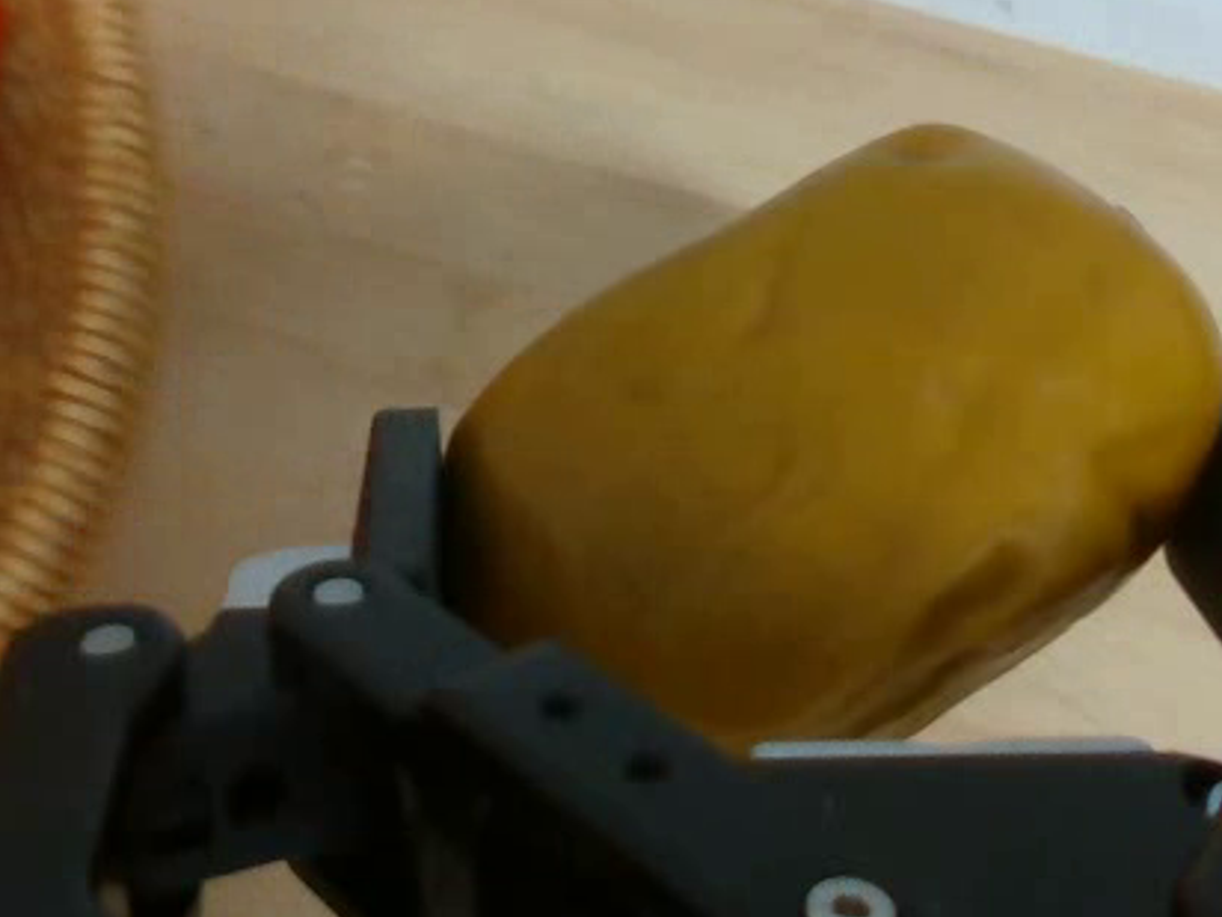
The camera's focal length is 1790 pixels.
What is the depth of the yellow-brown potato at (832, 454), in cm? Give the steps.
Actual size ≈ 5.0 cm
Edge pixels: (689, 245), (987, 681)
Size in pixels = √((987 - 689)² + (681 - 245)²) = 528 px
Distance = focal length × actual size / size in pixels = 1790 × 5.0 / 528 = 17.0 cm
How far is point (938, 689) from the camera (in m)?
0.161
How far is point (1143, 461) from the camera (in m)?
0.162
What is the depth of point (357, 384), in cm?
29.6
